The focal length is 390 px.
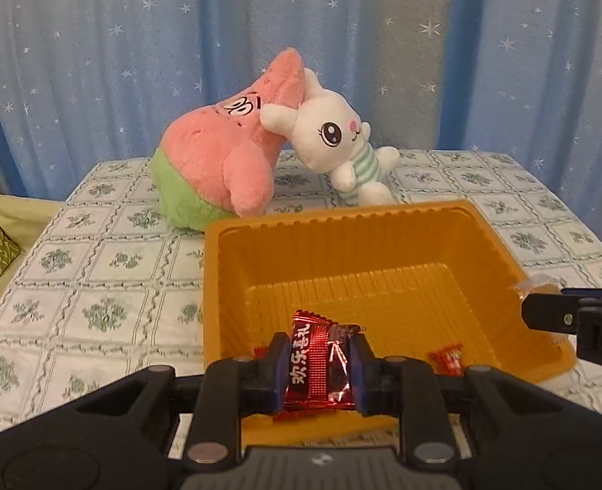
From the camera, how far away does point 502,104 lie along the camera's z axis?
25.76 inches

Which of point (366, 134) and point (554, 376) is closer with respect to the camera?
point (554, 376)

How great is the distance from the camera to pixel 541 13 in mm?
512

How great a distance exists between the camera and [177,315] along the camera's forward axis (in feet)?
1.150

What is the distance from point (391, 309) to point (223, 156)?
0.755 ft

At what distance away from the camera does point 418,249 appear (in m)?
0.387

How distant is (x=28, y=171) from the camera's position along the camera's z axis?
0.980m

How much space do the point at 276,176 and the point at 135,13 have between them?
49.1cm

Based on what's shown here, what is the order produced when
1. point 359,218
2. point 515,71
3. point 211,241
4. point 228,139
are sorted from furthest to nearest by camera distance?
point 515,71 → point 228,139 → point 359,218 → point 211,241

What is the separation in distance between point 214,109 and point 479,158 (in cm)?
47.8

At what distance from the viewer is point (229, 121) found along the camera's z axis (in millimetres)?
420

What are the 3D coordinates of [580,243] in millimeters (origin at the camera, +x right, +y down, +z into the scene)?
(388, -3, 436)

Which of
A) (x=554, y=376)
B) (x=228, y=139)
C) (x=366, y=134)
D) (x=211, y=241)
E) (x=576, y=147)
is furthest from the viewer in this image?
(x=576, y=147)

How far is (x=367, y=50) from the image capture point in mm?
638

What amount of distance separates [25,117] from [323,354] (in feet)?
3.805

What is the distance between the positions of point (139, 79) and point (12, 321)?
60.2 centimetres

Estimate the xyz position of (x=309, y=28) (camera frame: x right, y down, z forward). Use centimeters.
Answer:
(1.1, -40.3, 64.2)

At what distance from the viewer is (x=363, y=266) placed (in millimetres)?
387

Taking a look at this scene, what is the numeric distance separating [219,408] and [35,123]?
1.153m

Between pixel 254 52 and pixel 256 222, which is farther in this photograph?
pixel 254 52

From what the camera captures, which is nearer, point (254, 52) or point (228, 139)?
point (228, 139)

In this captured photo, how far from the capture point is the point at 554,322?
0.153 m

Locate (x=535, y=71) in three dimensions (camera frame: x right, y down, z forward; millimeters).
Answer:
(447, -336, 590)
